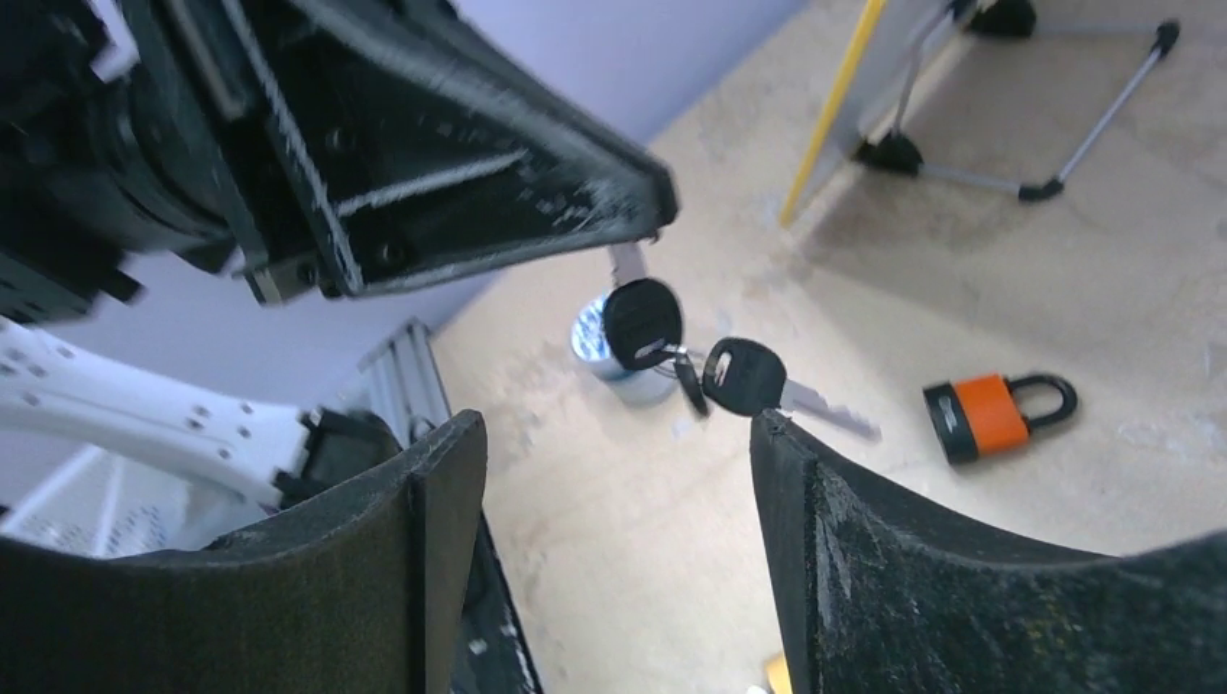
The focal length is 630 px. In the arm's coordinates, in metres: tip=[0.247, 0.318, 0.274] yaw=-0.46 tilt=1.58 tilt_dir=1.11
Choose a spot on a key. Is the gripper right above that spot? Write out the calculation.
Key: at (641, 314)
Where the gripper would land: (892, 659)
Offset right in the image ~ 0.006 m (measured parallel to the ground, though from here the point appears left of the landing spot)
Offset up in the image ~ 0.033 m
Image right, in the arm's axes = (cos(yaw), sin(yaw)) = (cos(-0.46), sin(-0.46)) = (0.896, -0.444)
Image up, in the arm's axes = (-sin(yaw), cos(yaw)) = (0.444, 0.896)
Move = offset right * image right + offset up * image up = 0.006 * (0.896, -0.444) + 0.033 * (0.444, 0.896) = (0.020, 0.027) m
New position = tip + move = (0.247, 0.318) + (0.020, 0.027) = (0.267, 0.345) m
Length of the move = sqrt(0.020**2 + 0.027**2) = 0.034 m
Lined up (within 0.02 m)? 0.034 >= 0.02, so no
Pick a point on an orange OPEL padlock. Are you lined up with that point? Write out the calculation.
Orange OPEL padlock: at (981, 425)
Where the gripper would land: (892, 659)
Offset right in the image ~ 0.080 m
Offset up in the image ~ 0.102 m
Image right, in the arm's axes = (cos(yaw), sin(yaw)) = (cos(-0.46), sin(-0.46)) = (0.896, -0.444)
Image up, in the arm's axes = (-sin(yaw), cos(yaw)) = (0.444, 0.896)
Move = offset right * image right + offset up * image up = 0.080 * (0.896, -0.444) + 0.102 * (0.444, 0.896) = (0.117, 0.056) m
New position = tip + move = (0.247, 0.318) + (0.117, 0.056) = (0.364, 0.374) m
Length of the move = sqrt(0.117**2 + 0.056**2) = 0.130 m
Lined up (within 0.02 m)? 0.130 >= 0.02, so no
